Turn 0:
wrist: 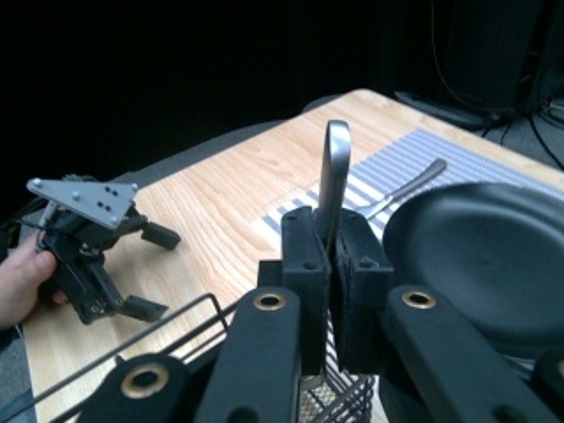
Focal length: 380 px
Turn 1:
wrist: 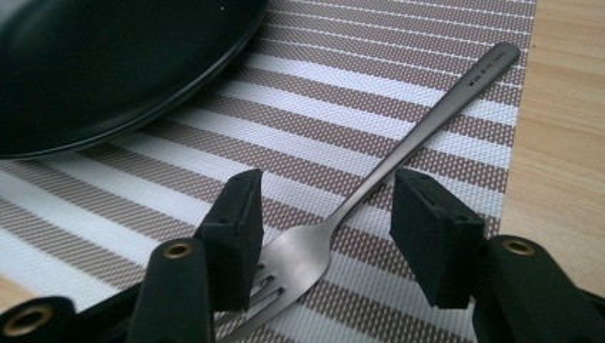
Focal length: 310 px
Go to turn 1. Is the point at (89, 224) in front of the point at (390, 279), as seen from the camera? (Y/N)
N
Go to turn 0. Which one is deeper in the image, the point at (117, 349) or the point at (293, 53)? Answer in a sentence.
The point at (293, 53) is the more distant one.
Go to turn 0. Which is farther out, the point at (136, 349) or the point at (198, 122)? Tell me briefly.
Farther: the point at (198, 122)
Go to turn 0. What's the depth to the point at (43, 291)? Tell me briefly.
About 398mm from the camera.
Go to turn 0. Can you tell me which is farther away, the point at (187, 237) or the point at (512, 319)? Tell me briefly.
The point at (187, 237), I'd say.
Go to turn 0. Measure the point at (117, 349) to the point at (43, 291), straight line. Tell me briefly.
approx 117mm
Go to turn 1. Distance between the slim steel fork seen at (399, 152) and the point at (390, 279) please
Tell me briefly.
approx 50mm
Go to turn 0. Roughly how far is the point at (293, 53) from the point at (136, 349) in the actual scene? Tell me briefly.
Best guess: 1234mm.
